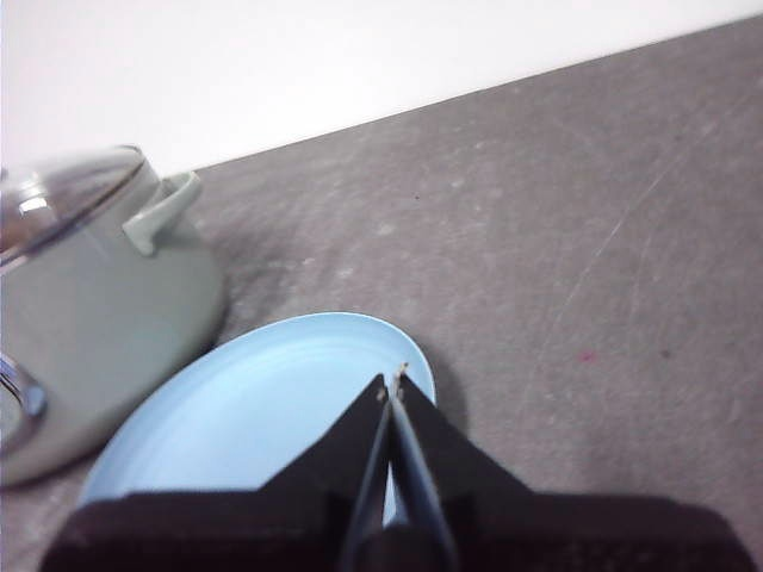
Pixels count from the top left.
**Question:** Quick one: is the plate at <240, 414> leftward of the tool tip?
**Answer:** yep

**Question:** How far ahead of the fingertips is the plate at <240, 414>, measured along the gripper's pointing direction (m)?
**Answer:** roughly 0.163 metres

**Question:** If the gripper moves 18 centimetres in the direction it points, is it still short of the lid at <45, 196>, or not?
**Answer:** yep

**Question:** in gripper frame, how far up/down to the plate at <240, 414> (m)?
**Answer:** 0.121 metres down

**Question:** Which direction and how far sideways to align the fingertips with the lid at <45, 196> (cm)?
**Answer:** 27.8 centimetres to the left

